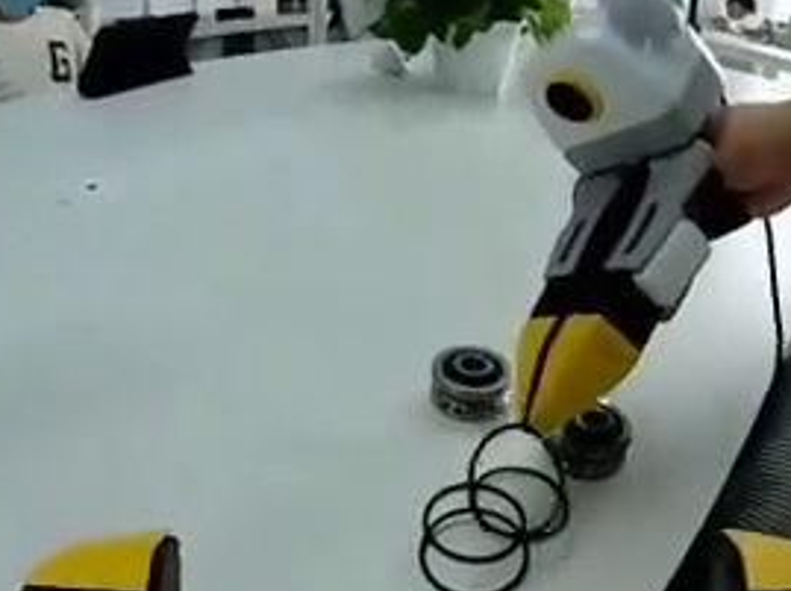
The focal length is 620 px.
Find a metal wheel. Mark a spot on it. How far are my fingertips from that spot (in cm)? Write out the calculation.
Where the fingertips would meet: at (484, 550), depth ≈ 11.6 cm
Metal wheel: at (471, 380), depth ≈ 30.8 cm
Forward = object depth - fingertip depth = 30.8 - 11.6 = 19.2 cm
Right of the fingertips ≈ -0.1 cm
Down from the fingertips ≈ 0.2 cm
Total distance = √(forward² + right² + down²) = √(19.2² + (-0.1)² + 0.2²) = 19.2 cm
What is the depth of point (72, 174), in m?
0.56
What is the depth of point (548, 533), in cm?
24.4
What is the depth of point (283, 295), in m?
0.40
